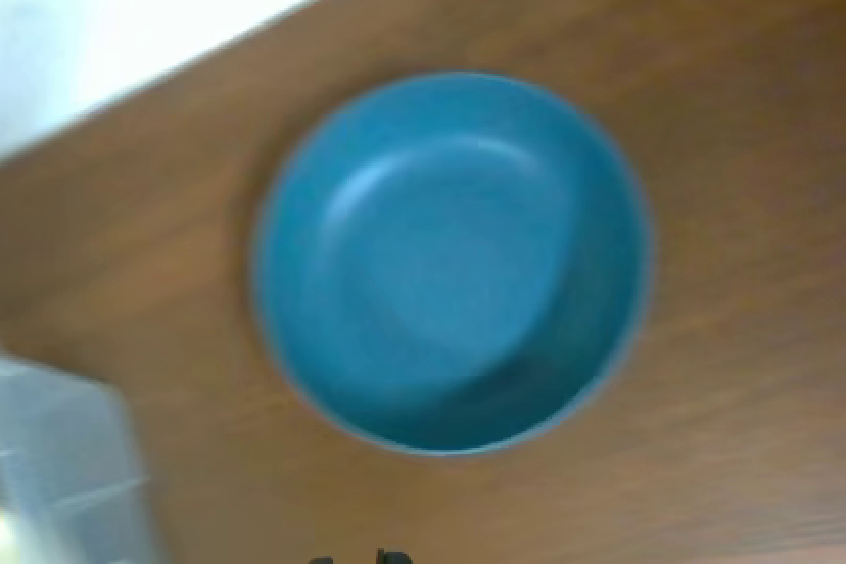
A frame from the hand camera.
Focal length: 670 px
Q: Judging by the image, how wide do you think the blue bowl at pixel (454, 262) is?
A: 0.220 metres.
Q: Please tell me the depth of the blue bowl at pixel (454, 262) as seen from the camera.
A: 0.391 metres.
